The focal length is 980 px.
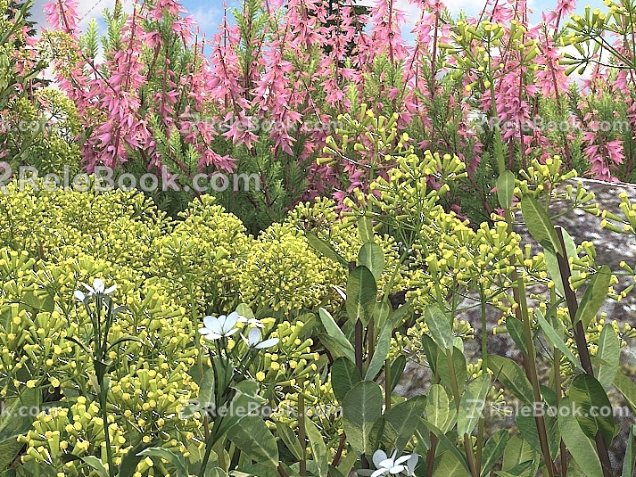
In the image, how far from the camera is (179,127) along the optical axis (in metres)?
5.94

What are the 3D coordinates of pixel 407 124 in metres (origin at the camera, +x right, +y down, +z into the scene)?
(0.50, -0.67, 5.96)

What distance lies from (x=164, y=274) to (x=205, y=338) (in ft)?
4.12

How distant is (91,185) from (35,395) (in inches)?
116

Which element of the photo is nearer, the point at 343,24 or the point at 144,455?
the point at 144,455

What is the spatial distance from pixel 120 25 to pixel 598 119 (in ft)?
10.5

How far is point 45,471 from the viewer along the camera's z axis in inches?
62.5

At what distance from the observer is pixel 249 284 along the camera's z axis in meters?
2.90

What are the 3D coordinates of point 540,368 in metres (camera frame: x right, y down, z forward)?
(0.56, 0.33, 2.74)

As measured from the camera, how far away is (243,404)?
1619mm

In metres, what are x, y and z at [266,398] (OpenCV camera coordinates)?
(-0.10, 0.29, 1.85)

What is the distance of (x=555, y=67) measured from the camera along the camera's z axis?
20.0ft

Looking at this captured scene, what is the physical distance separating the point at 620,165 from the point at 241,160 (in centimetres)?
234

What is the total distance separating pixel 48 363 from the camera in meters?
1.64

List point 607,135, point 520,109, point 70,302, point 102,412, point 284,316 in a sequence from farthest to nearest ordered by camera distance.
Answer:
point 607,135, point 520,109, point 284,316, point 70,302, point 102,412

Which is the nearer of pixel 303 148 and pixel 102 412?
pixel 102 412

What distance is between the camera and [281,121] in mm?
5922

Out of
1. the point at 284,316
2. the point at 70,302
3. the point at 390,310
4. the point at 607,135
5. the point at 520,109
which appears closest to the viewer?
the point at 70,302

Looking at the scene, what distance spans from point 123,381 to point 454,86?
15.2 ft

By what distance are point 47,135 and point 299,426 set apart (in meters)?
3.77

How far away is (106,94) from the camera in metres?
5.97

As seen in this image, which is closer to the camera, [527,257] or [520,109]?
[527,257]

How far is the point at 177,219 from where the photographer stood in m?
5.22
